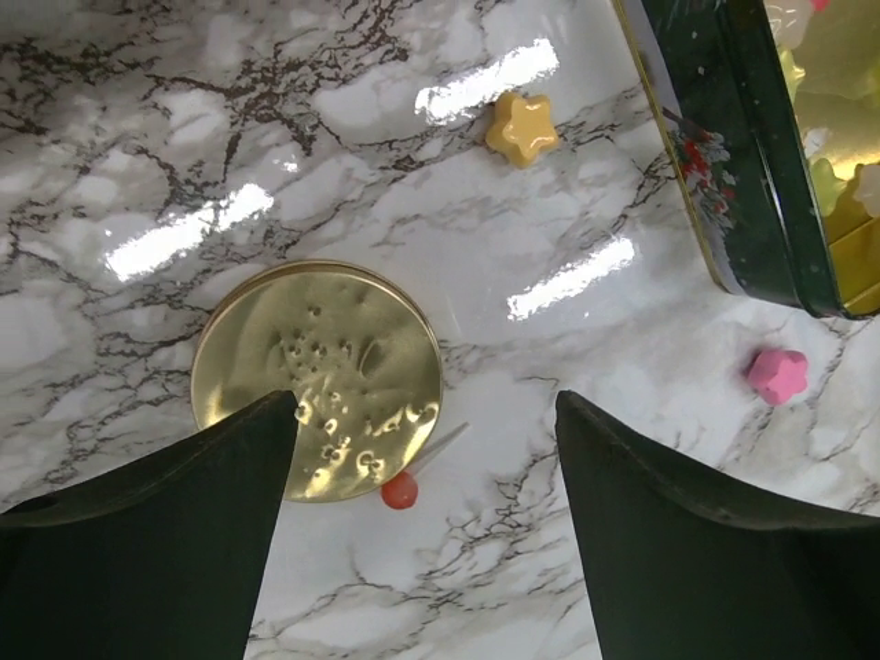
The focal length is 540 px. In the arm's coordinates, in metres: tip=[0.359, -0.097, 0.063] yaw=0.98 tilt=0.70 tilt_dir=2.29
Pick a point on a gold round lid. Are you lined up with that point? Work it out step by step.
Gold round lid: at (325, 330)
Where the gripper would land, going straight down: (403, 370)
Gap right in the image ~ -0.025 m
Gap up in the image ~ 0.014 m
Image right, in the arm's axes = (cos(yaw), sin(yaw)) = (cos(0.98), sin(0.98)) = (0.557, 0.830)
Image up, in the arm's axes = (-sin(yaw), cos(yaw)) = (-0.830, 0.557)
Move = gap right * image right + gap up * image up = -0.025 * (0.557, 0.830) + 0.014 * (-0.830, 0.557) = (-0.026, -0.013) m
Goal = tip + move = (0.359, -0.097) + (-0.026, -0.013) = (0.333, -0.110) m
Distance to move = sqrt((-0.026)**2 + (-0.013)**2) = 0.029 m
Lined up (within 0.02 m)? 0.029 >= 0.02, so no
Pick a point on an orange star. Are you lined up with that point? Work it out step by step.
Orange star: at (520, 134)
Where the gripper would land, going straight down: (403, 370)
Gap right in the image ~ 0.037 m
Gap up in the image ~ 0.076 m
Image right, in the arm's axes = (cos(yaw), sin(yaw)) = (cos(0.98), sin(0.98)) = (0.557, 0.830)
Image up, in the arm's axes = (-sin(yaw), cos(yaw)) = (-0.830, 0.557)
Move = gap right * image right + gap up * image up = 0.037 * (0.557, 0.830) + 0.076 * (-0.830, 0.557) = (-0.042, 0.073) m
Goal = tip + move = (0.359, -0.097) + (-0.042, 0.073) = (0.317, -0.024) m
Distance to move = sqrt((-0.042)**2 + 0.073**2) = 0.084 m
Lined up (within 0.02 m)? 0.084 >= 0.02, so no
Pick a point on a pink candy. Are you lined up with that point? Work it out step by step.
Pink candy: at (777, 374)
Where the gripper would land, going straight down: (403, 370)
Gap right in the image ~ 0.151 m
Gap up in the image ~ -0.011 m
Image right, in the arm's axes = (cos(yaw), sin(yaw)) = (cos(0.98), sin(0.98)) = (0.557, 0.830)
Image up, in the arm's axes = (-sin(yaw), cos(yaw)) = (-0.830, 0.557)
Move = gap right * image right + gap up * image up = 0.151 * (0.557, 0.830) + (-0.011) * (-0.830, 0.557) = (0.093, 0.119) m
Goal = tip + move = (0.359, -0.097) + (0.093, 0.119) = (0.452, 0.022) m
Distance to move = sqrt(0.093**2 + 0.119**2) = 0.151 m
Lined up (within 0.02 m)? 0.151 >= 0.02, so no
